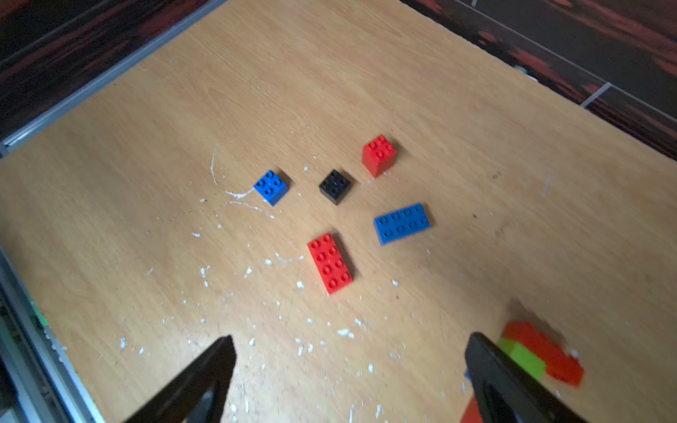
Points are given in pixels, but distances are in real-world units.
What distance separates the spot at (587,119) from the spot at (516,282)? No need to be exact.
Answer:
27 centimeters
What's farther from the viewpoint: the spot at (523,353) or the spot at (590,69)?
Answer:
The spot at (590,69)
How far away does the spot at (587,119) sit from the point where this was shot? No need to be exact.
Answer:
36 centimeters
